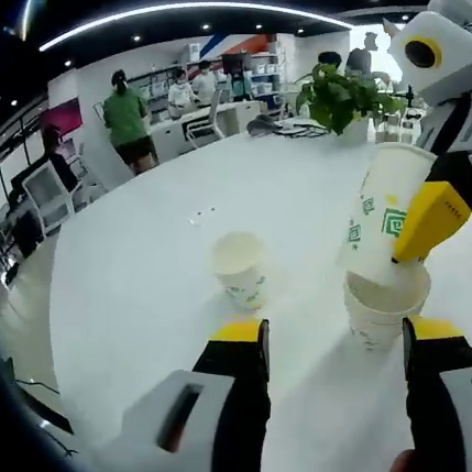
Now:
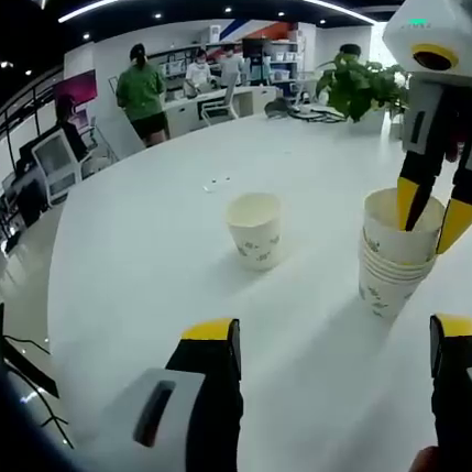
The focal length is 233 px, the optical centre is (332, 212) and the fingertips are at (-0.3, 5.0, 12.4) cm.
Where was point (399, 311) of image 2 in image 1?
[392, 345]
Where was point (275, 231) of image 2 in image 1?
[260, 273]
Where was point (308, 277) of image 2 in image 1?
[298, 315]
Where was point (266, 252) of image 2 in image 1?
[254, 293]
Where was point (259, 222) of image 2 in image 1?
[242, 269]
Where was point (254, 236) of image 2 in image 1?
[239, 280]
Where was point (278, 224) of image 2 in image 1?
[262, 266]
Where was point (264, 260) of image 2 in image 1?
[253, 300]
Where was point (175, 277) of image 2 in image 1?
[168, 321]
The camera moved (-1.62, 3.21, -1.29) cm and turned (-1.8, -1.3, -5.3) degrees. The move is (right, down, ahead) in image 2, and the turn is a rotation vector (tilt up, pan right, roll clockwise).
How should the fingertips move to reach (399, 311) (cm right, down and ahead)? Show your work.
In image 1: (392, 345)
Lens distortion: too large to triangulate
Depth by eye ≈ 23.8 cm
Right of the camera ≈ 7.6 cm
Down from the camera ≈ 11.3 cm
From the fingertips = (right, down, depth) − fingertips = (7.6, 11.3, 23.8) − (-0.3, 5.0, 12.4) = (7.9, 6.3, 11.4) cm
Is that point where the fingertips would close? no
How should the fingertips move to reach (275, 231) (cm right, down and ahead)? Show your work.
In image 1: (260, 273)
Lens distortion: too large to triangulate
Depth by eye ≈ 26.9 cm
Right of the camera ≈ -6.7 cm
Down from the camera ≈ 2.3 cm
From the fingertips = (right, down, depth) − fingertips = (-6.7, 2.3, 26.9) − (-0.3, 5.0, 12.4) = (-6.4, -2.7, 14.5) cm
Is that point where the fingertips would close? no
